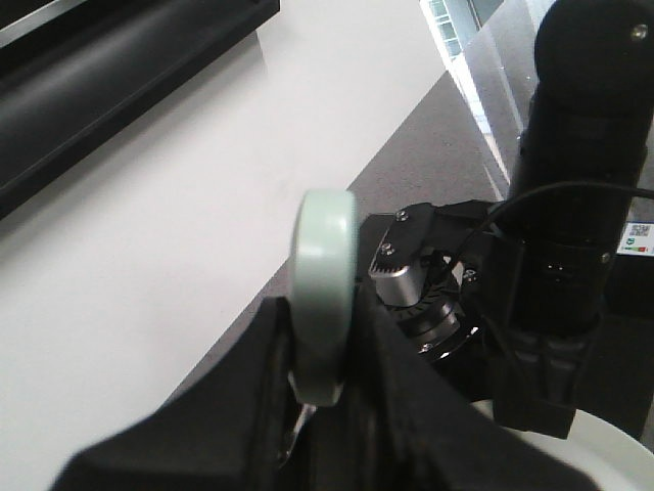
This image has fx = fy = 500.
camera distance pixel (354, 179) minus pixel (150, 284) = 258 millimetres.
camera distance pixel (193, 214) minus pixel (569, 243) = 416 millimetres.
camera distance pixel (191, 313) minus pixel (527, 399) = 396 millimetres.
pixel (150, 284) / pixel (354, 179) distance = 401 millimetres.
